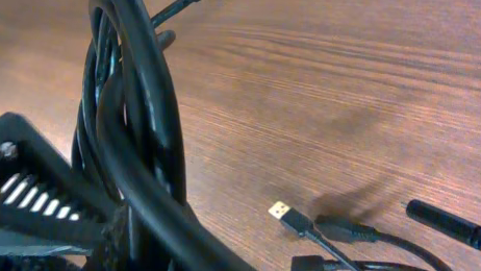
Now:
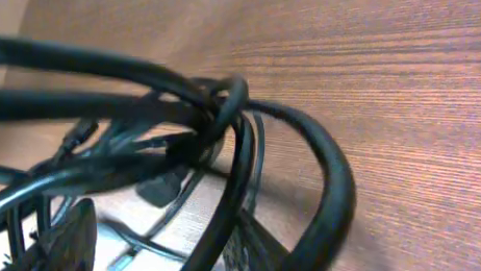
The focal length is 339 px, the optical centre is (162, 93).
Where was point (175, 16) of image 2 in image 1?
out of view
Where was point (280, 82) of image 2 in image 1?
[278, 70]
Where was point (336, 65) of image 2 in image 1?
[339, 65]
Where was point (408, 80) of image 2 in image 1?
[407, 94]
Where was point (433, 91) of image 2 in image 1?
[429, 109]
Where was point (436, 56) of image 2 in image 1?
[440, 77]
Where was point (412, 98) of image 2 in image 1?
[407, 112]
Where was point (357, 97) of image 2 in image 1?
[352, 100]
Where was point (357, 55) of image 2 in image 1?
[362, 60]
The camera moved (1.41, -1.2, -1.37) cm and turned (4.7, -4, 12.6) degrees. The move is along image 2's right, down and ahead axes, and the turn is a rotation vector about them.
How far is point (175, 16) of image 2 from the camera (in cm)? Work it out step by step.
In image 1: out of view, so can't triangulate
Depth ≈ 49.3 cm
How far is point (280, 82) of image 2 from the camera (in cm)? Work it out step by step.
In image 1: (278, 70)
Lens distortion: small
With the camera's turn undone = (278, 70) rotated by (-4.7, 4, -12.6) degrees = (299, 70)
Parallax in x = 299 − 280 = 19 px
Pixels from centre = 299 − 162 = 137 px
Depth = (focal length × move right − pixels from centre × move ahead) / parallax = (339 × 1.41 − 137 × (-1.37)) / 19 = (477.99 − (-187.69)) / 19 = 665.68 / 19 = 35.0 cm
